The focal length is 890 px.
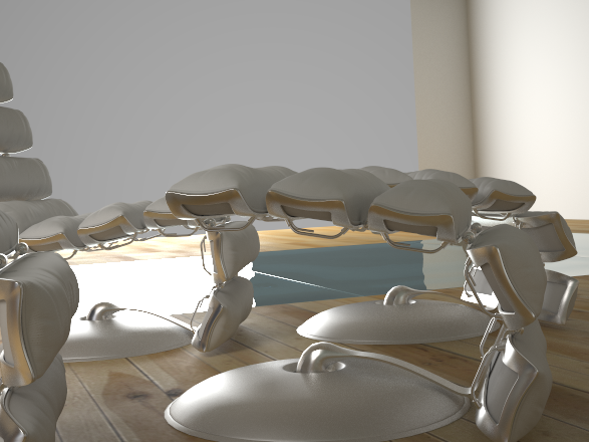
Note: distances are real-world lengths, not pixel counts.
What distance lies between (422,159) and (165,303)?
6.09 metres

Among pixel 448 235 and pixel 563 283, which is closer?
pixel 448 235

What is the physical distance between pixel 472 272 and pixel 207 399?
4.66ft

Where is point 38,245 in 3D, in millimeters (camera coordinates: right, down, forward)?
(-623, 60, 2155)

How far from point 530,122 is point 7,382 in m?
7.70

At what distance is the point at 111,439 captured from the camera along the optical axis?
146 centimetres

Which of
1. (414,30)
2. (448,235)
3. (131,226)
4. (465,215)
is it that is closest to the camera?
(448,235)

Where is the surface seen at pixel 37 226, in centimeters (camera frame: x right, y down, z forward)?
(-63, 1, 216)

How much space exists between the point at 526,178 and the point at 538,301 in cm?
735

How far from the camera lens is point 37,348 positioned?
1058 millimetres

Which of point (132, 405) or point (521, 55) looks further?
point (521, 55)

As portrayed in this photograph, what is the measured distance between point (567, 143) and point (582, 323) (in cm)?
574

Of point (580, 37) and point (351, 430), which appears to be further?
point (580, 37)

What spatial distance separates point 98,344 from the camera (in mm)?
2199

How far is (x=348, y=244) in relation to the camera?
5.87 metres

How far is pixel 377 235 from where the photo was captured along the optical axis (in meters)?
6.73

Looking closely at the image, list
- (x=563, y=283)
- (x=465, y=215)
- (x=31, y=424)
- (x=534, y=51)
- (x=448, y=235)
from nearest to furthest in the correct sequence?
(x=31, y=424) < (x=448, y=235) < (x=465, y=215) < (x=563, y=283) < (x=534, y=51)

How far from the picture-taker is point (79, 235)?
7.00 feet

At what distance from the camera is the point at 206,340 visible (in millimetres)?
2116

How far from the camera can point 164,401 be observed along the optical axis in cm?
171

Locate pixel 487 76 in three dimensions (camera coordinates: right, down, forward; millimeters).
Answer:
(1921, -1438, 8861)

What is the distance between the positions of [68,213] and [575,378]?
1.46m

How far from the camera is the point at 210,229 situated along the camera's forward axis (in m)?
1.49
